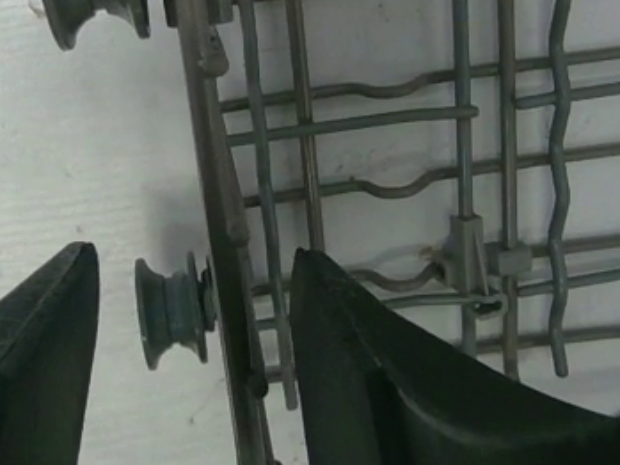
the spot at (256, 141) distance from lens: 0.216 m
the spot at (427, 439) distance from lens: 0.066 m
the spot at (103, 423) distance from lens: 0.246 m
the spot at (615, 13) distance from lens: 0.222 m
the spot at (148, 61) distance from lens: 0.204 m
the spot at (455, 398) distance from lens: 0.079 m
